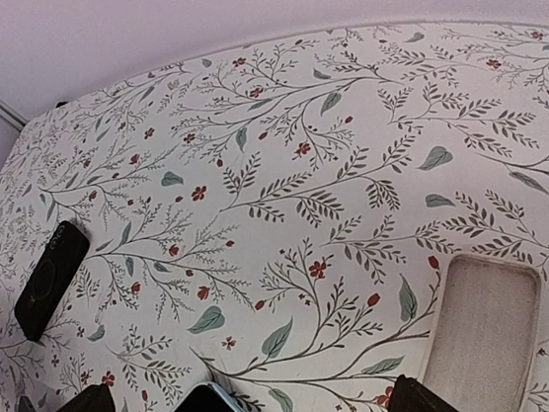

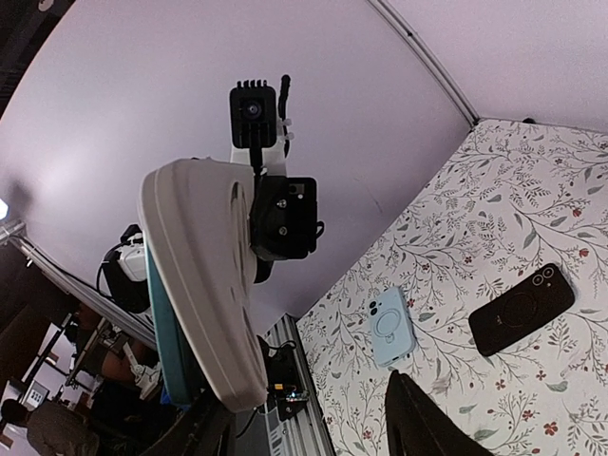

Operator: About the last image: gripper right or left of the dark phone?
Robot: Left.
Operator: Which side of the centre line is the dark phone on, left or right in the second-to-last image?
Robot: Left.
